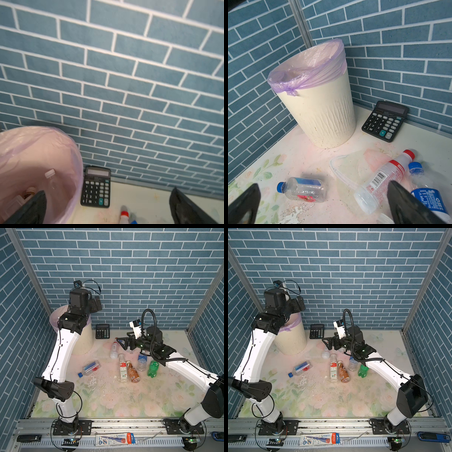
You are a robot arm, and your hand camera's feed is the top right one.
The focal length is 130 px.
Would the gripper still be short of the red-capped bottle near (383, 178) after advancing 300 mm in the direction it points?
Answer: no
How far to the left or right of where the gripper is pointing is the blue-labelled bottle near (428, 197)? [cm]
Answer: 22.5 cm right
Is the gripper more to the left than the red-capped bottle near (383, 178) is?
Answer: yes
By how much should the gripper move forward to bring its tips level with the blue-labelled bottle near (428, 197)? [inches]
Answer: approx. 4.2 in
